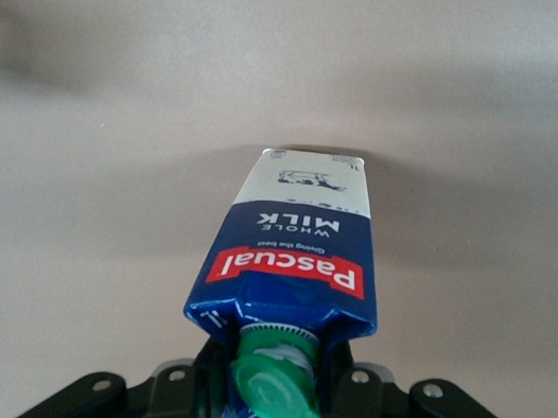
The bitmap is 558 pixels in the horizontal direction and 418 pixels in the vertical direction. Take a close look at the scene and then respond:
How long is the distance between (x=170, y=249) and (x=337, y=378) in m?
0.290

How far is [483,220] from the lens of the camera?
339 millimetres

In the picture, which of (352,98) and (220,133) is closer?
(352,98)

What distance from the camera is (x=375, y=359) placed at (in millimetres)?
399

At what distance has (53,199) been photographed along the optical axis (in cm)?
38.5

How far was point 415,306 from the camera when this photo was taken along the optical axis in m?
0.374

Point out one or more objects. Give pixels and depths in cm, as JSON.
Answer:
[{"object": "milk", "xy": [288, 262], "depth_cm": 15.6}]

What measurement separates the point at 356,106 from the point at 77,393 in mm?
273

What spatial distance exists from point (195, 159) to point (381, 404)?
0.284 m

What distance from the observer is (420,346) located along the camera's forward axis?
0.387 m

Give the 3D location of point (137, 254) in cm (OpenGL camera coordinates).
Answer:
(-13.1, -4.2, -39.3)

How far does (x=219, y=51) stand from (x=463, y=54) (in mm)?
187

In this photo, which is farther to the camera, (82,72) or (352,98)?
(82,72)

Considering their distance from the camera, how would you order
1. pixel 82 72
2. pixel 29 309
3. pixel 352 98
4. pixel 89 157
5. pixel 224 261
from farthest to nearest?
pixel 29 309
pixel 89 157
pixel 82 72
pixel 352 98
pixel 224 261

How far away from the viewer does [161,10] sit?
31.8 cm

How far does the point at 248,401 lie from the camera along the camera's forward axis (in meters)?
0.139

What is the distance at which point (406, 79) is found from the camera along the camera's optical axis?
31.0cm

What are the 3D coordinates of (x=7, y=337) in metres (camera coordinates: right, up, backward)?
(-0.280, -0.134, -0.445)
